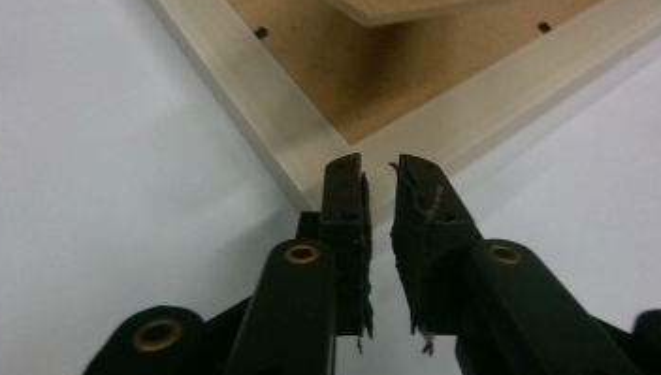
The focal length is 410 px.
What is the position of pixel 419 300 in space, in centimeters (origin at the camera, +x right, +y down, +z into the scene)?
(1.7, 2.1, 7.8)

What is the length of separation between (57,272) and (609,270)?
18.0 centimetres

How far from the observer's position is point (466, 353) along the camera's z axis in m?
0.07

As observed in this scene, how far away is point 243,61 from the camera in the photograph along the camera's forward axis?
164 millimetres

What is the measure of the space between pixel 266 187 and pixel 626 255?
0.415 ft

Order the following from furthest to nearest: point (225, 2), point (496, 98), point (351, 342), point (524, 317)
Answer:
point (225, 2), point (496, 98), point (351, 342), point (524, 317)

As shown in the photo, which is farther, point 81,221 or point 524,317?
point 81,221

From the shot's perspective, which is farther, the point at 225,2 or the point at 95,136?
the point at 225,2

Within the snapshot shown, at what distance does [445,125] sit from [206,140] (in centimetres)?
8.8

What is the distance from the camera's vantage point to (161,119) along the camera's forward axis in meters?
0.16

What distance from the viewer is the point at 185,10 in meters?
0.17

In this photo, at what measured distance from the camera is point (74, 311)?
126 millimetres

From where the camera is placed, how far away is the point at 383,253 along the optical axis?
0.407ft

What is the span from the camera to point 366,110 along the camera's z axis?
144 millimetres

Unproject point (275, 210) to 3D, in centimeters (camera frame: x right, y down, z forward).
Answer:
(-1.9, 0.8, 14.1)

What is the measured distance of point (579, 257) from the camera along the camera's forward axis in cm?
13.7

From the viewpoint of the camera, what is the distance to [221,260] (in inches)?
5.27

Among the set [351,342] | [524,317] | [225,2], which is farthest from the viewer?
[225,2]

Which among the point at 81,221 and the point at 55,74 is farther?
the point at 55,74

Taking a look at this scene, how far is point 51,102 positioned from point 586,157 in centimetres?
21.1

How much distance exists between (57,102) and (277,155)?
0.319 ft

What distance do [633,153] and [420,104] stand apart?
9.0 cm

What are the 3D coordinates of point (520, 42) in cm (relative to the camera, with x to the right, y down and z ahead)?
(8.2, -6.3, 17.3)
